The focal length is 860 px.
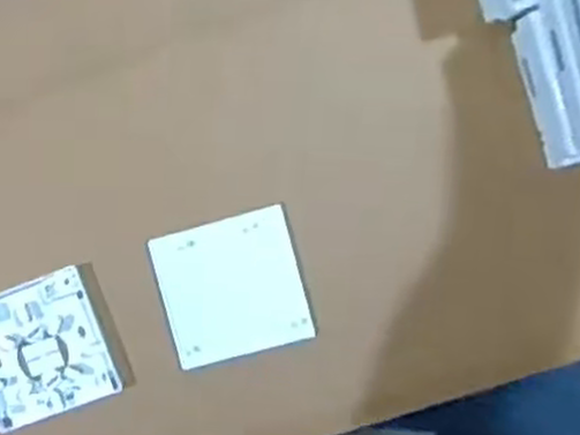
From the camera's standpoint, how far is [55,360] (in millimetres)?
543

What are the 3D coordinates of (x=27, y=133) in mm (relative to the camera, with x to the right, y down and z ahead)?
(-184, -61, 591)

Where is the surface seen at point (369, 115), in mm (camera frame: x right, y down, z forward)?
(45, -64, 602)

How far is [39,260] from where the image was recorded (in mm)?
598

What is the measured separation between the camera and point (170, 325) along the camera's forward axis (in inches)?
21.76

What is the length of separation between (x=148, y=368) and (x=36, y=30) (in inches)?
9.67

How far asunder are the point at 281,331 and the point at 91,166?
18.0cm

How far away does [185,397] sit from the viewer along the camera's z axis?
0.59 meters

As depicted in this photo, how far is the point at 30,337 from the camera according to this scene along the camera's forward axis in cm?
53.9

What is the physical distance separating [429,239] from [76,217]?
0.24 metres

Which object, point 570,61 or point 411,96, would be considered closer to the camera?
point 570,61

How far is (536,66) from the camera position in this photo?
1.832 ft

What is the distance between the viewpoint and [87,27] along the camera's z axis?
0.59 m

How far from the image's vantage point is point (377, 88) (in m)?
0.60

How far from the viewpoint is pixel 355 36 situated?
59.9cm

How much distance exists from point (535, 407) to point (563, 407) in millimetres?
15

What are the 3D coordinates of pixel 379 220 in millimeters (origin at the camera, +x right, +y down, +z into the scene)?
(53, 4, 600)

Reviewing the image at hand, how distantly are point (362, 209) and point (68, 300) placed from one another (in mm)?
203

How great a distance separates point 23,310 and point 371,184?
0.24m
